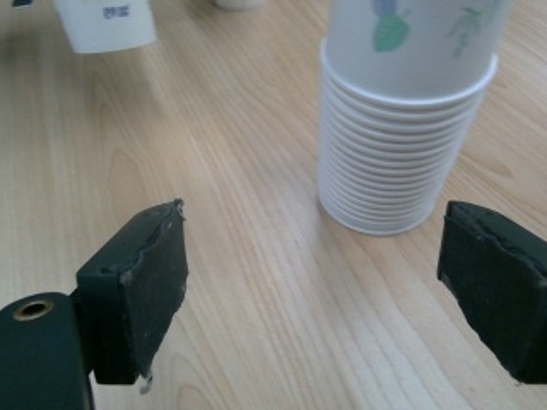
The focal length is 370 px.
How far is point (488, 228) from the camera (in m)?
0.08
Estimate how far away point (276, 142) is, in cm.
26.4
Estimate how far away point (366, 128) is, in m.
0.16
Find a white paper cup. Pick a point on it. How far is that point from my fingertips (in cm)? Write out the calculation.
Where the fingertips would meet: at (312, 226), depth: about 11.2 cm
White paper cup: at (108, 26), depth: about 21.8 cm
Forward = object depth - fingertip depth = 21.8 - 11.2 = 10.6 cm
Right of the fingertips: about -11.2 cm
Down from the fingertips: about -11.2 cm
Straight-line distance = sqrt(forward^2 + right^2 + down^2) = sqrt(10.6^2 + (-11.2)^2 + (-11.2)^2) = 19.1 cm
